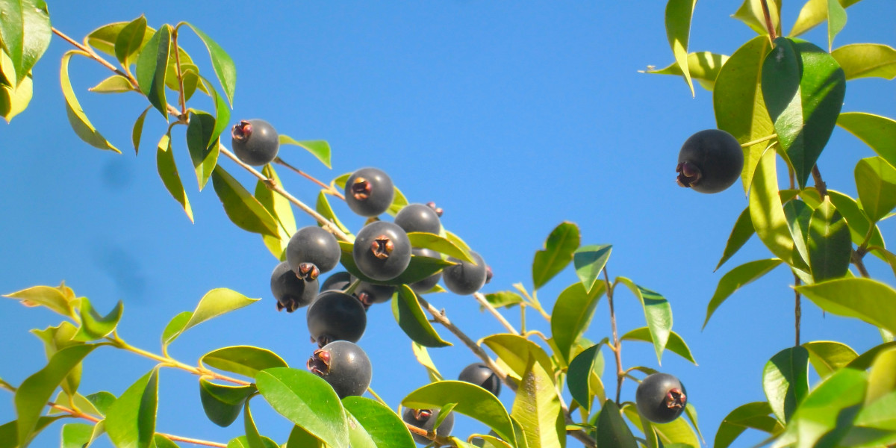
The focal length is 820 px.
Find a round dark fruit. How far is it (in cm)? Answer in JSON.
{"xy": [709, 161], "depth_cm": 14.6}
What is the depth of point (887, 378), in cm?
8.8
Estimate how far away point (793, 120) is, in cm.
13.3
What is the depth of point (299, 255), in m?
0.166
